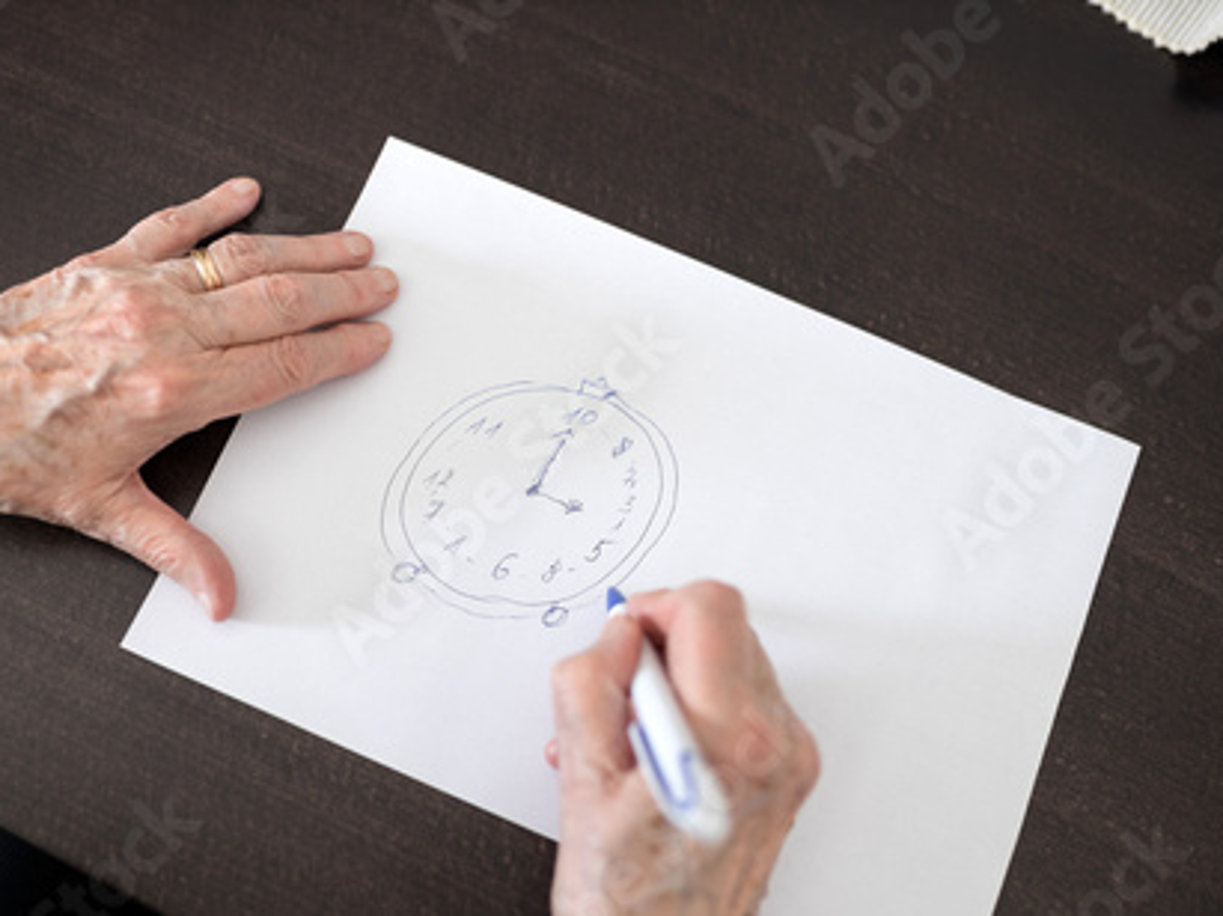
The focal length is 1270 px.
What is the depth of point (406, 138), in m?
0.571
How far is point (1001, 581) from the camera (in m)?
0.529
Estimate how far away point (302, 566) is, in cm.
52.0
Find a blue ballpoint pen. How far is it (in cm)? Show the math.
Position in the image: (671, 747)
Edge pixels: (608, 590), (709, 843)
Size in the image = √((709 − 608)² + (843 − 590)²) = 272 px
Real size ≈ 9.2 cm
Distance from the camera = focal length × real size / size in the image = 1270 × 9.2 / 272 = 43.0 cm
